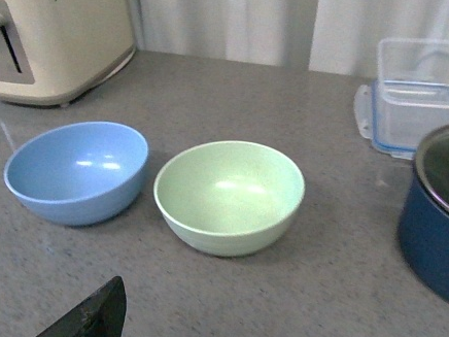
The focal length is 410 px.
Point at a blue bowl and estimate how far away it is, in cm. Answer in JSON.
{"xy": [77, 175], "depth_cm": 43.5}
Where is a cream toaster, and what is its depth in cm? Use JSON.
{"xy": [38, 10], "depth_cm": 48.7}
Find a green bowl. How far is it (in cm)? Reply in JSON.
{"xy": [230, 196], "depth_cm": 41.5}
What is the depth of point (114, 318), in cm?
9.2
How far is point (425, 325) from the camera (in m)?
0.313
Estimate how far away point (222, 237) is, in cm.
31.1
